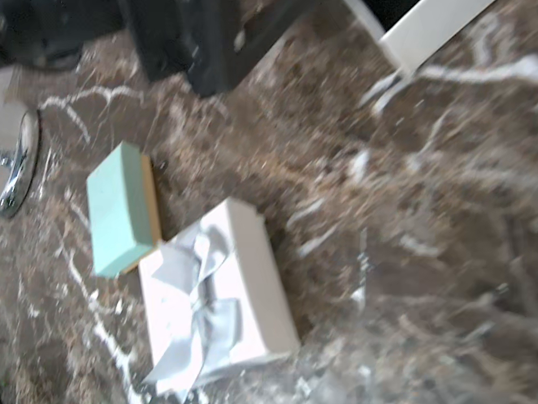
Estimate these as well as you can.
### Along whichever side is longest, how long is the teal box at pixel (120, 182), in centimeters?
I'd guess 8.5cm.

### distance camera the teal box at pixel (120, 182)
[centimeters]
It's roughly 27.3cm from the lens.

